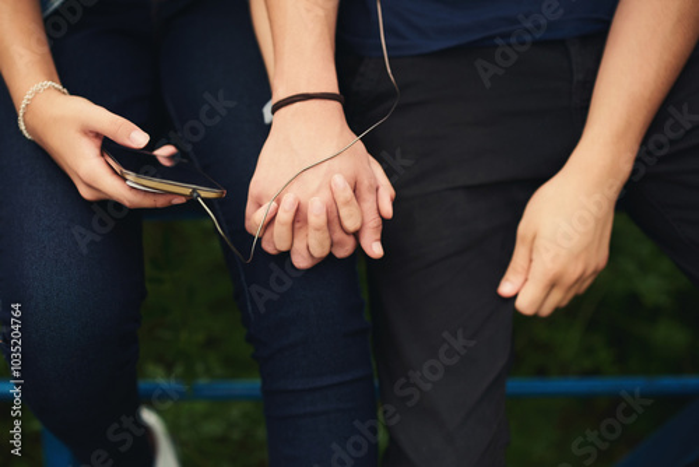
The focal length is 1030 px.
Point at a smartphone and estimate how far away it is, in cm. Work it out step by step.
Position in the image: (158, 172)
Edges: (104, 154), (224, 193)
Span in pixels = sqrt((224 - 104)^2 + (193 - 154)^2) = 126 px
Physical span: about 11.6 cm
Distance = focal length * physical span / span in pixels = 1030 * 11.6 / 126 = 94.8 cm
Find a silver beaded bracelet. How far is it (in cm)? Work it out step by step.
Position in the image: (30, 99)
Edges: (20, 129), (51, 81)
Span in pixels = sqrt((51 - 20)^2 + (129 - 81)^2) = 57 px
Physical span: about 5.3 cm
Distance = focal length * physical span / span in pixels = 1030 * 5.3 / 57 = 95.8 cm
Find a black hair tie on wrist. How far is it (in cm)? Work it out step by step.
Position in the image: (306, 98)
Edges: (271, 106), (341, 95)
Span in pixels = sqrt((341 - 271)^2 + (106 - 95)^2) = 71 px
Physical span: about 6.6 cm
Distance = focal length * physical span / span in pixels = 1030 * 6.6 / 71 = 95.7 cm
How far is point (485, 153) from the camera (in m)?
1.00
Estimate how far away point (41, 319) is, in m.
0.94
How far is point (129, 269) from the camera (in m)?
0.99
